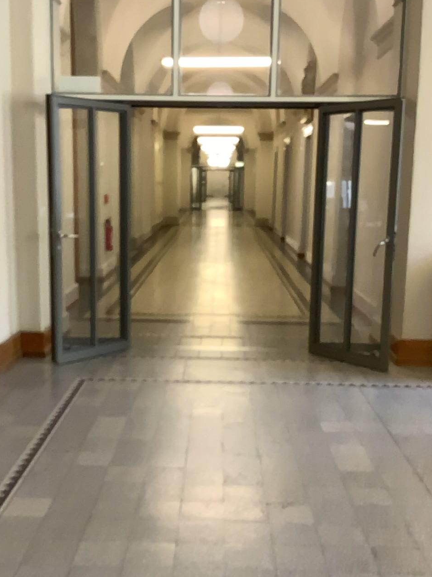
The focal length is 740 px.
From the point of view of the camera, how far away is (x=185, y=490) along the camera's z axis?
3562 millimetres

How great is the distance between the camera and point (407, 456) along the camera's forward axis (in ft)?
13.3

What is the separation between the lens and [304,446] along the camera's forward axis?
13.7 feet

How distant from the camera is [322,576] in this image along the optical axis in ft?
9.21

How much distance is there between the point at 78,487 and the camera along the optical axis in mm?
3574

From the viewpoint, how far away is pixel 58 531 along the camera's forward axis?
10.2ft

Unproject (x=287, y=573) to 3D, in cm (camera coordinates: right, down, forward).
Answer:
(27, 109, 283)

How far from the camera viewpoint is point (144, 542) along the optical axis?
305 cm

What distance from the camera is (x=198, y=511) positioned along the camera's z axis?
3.35 m

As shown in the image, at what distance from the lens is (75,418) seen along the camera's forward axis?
457 cm
